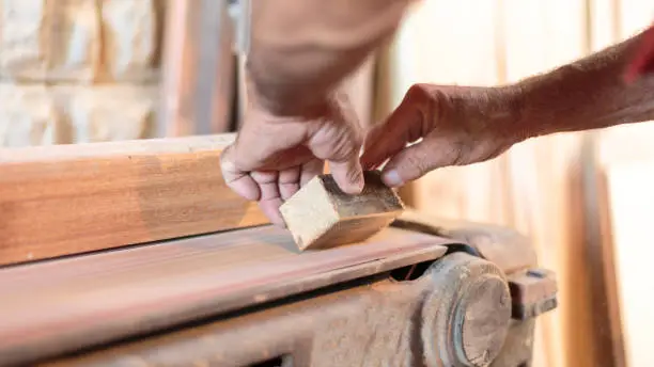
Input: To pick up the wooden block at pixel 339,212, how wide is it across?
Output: 6.8 centimeters
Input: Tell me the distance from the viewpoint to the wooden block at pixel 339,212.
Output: 92.2 centimeters
